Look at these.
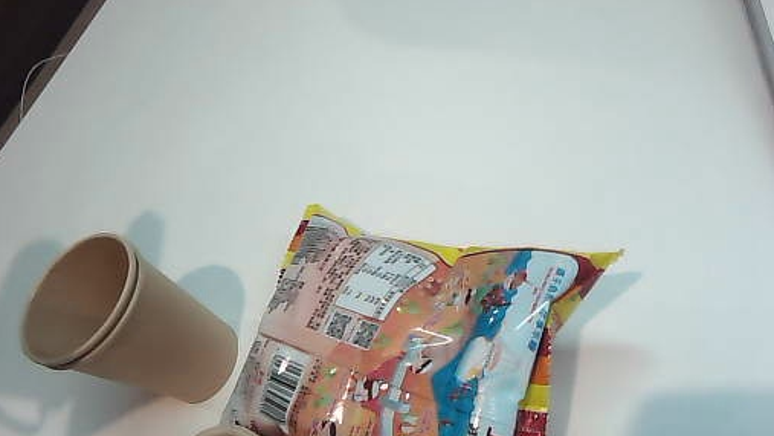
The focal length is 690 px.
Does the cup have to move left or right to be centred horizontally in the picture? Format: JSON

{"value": "right"}

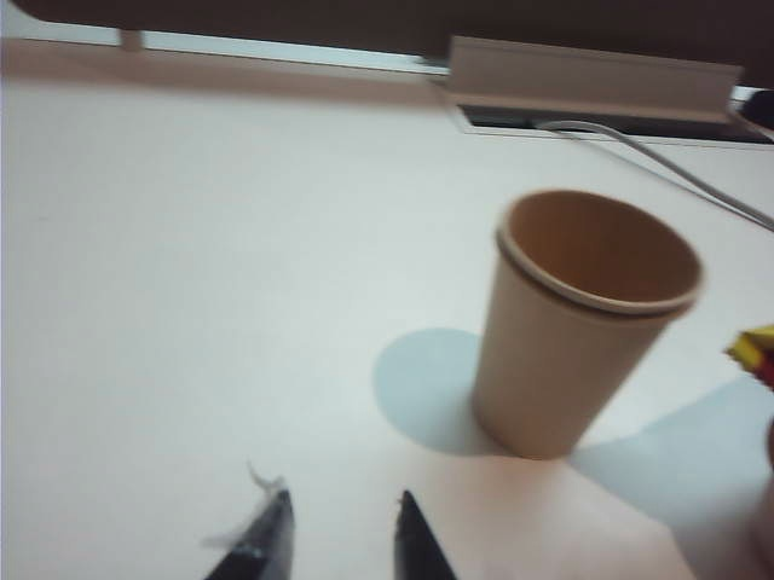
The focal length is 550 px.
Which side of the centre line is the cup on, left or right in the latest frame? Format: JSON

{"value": "right"}

